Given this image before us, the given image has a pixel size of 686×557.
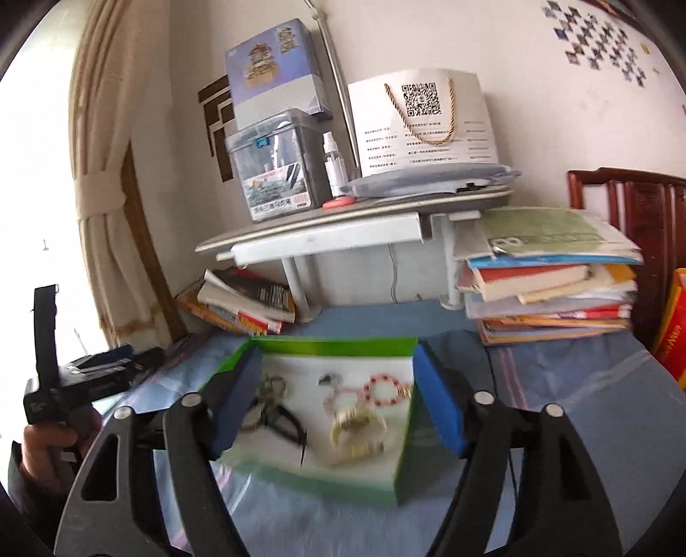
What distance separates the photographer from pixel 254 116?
45.4 cm

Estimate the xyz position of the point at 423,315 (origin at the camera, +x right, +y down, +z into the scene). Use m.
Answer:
(0.171, 0.075, 0.515)

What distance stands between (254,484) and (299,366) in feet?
0.68

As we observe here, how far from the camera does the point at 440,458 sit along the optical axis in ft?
0.71

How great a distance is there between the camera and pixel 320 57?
1.402 feet

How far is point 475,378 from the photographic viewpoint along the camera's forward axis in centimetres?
30.5

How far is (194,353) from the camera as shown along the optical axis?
1.789ft

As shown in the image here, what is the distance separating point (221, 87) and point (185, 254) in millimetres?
476

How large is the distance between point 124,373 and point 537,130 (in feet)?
2.47

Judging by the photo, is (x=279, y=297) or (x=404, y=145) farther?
(x=279, y=297)

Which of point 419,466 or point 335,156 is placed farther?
point 335,156

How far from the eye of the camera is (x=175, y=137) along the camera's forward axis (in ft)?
1.92

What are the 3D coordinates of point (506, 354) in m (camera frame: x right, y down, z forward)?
(0.243, 0.111, 0.317)

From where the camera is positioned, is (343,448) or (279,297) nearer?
(343,448)

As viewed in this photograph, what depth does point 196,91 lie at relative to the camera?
1.748ft

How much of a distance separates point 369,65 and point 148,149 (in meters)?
0.58

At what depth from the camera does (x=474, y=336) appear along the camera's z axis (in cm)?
38.4
